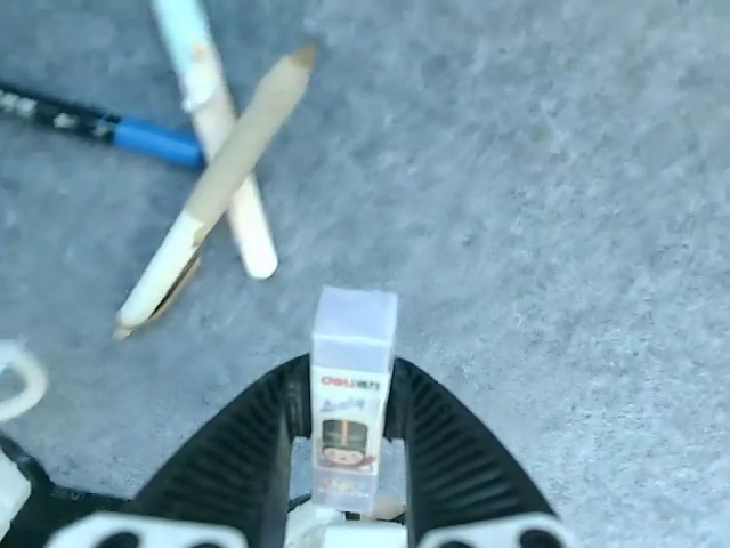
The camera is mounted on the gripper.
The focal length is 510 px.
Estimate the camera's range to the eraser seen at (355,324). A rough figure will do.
About 11 cm.
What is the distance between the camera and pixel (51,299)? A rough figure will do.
The depth is 21 cm.
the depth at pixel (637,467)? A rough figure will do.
It's about 24 cm away.
